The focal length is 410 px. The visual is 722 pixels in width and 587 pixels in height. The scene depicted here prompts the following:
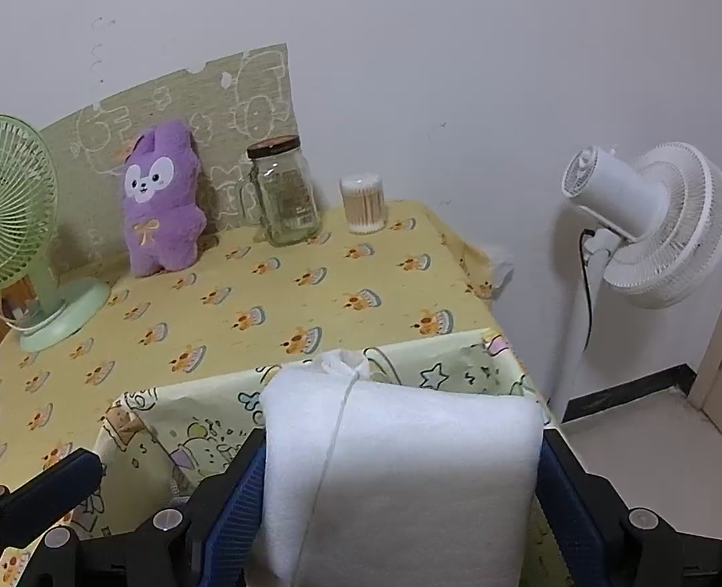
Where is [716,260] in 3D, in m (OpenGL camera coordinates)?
(0.488, 0.059, -0.417)

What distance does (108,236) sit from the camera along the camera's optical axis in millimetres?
640

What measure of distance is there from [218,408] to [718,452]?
4.436ft

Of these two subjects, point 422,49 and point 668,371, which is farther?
point 668,371

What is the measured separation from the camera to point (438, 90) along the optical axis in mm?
589

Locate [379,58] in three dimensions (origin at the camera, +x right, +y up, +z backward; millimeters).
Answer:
(19, 358, -557)

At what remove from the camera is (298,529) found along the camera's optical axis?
97mm

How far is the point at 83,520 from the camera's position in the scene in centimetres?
12.5

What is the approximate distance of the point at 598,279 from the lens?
0.60 meters

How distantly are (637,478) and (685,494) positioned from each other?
0.16 meters

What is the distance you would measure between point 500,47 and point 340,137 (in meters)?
0.30

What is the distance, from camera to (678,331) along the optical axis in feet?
3.03

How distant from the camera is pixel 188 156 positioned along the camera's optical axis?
54.3 cm

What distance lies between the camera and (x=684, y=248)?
0.44 meters

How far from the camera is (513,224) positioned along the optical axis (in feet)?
2.35

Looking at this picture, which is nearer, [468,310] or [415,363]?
[415,363]

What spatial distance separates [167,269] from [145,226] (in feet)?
0.24

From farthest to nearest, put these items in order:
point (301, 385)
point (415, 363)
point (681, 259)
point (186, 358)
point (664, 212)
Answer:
point (664, 212) → point (681, 259) → point (186, 358) → point (415, 363) → point (301, 385)

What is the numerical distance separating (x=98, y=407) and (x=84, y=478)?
25.9cm

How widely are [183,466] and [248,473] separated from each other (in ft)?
0.44

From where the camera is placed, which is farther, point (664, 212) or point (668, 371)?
point (668, 371)

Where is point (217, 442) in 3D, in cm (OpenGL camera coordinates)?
(-7.5, -7.4, -19.3)

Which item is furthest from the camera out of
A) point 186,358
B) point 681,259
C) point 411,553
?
point 681,259
